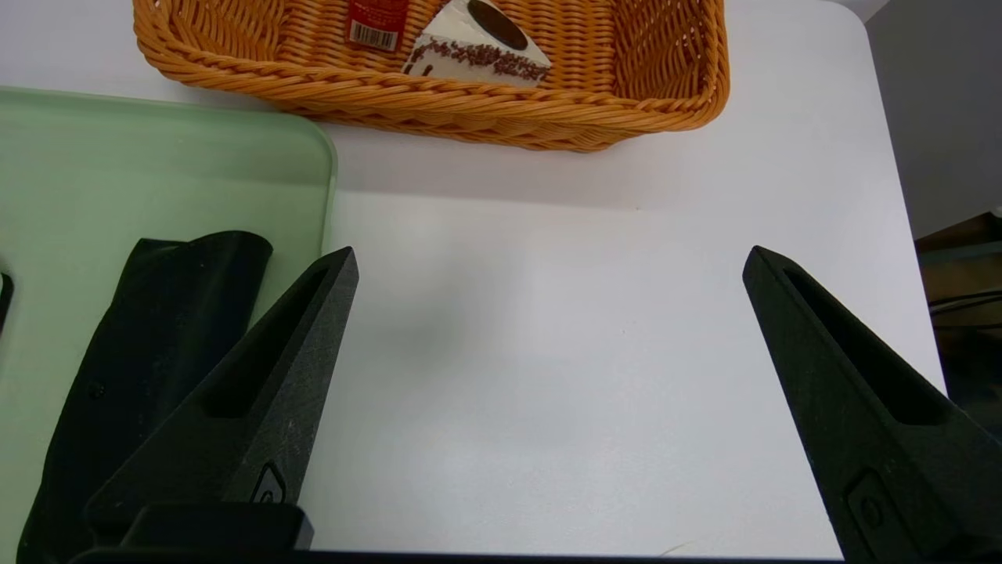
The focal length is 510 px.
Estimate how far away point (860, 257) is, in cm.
35.5
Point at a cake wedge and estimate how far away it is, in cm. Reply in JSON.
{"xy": [477, 56], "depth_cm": 26.8}
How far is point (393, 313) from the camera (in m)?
0.298
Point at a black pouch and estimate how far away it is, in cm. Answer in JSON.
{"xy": [140, 353], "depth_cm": 23.6}
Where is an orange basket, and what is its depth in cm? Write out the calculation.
Position in the image: (470, 110)
Endpoints: (164, 76), (729, 76)
Apparent size = 729 − 164 = 565 px
Physical size ≈ 28.0 cm
Distance = focal length × physical size ÷ apparent size = 510 × 28.0 ÷ 565 = 25.3 cm
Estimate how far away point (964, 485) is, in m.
0.063
